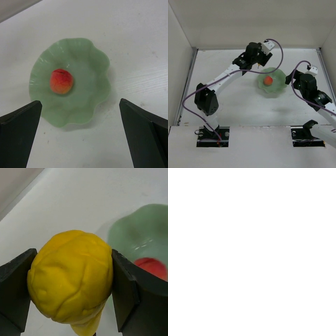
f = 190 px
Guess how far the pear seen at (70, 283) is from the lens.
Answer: ~104 millimeters
